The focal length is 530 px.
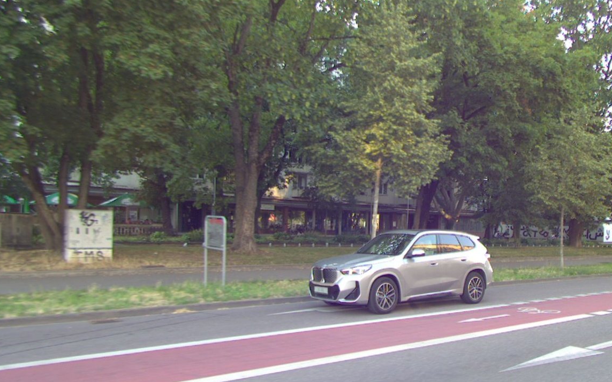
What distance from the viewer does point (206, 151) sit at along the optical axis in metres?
21.4

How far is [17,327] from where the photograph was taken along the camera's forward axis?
8.79m

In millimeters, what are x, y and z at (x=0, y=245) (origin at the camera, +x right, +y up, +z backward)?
(-9369, -1707, -17958)

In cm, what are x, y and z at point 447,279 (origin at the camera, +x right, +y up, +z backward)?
(297, -178, -1081)

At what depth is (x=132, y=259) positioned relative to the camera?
55.6 ft

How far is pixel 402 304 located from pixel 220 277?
223 inches

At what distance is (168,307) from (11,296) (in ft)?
10.8

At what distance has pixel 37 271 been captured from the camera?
579 inches

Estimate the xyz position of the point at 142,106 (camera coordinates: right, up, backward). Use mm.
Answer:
(-3942, 1964, -13988)

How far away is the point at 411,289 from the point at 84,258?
10.3 metres

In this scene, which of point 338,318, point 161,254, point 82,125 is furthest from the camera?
point 161,254

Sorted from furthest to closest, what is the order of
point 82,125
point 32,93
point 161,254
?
point 161,254, point 82,125, point 32,93

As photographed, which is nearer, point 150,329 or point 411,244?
point 150,329

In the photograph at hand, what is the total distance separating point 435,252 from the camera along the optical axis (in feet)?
35.6

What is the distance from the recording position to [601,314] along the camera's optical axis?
30.1 feet

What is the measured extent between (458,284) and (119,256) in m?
10.9

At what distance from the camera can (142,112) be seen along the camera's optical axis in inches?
552

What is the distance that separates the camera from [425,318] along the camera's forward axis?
899cm

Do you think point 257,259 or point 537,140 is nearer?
point 257,259

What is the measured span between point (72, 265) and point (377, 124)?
920 cm

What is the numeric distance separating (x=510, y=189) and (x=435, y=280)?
22.3 meters

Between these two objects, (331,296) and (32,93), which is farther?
(32,93)

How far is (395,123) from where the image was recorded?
538 inches
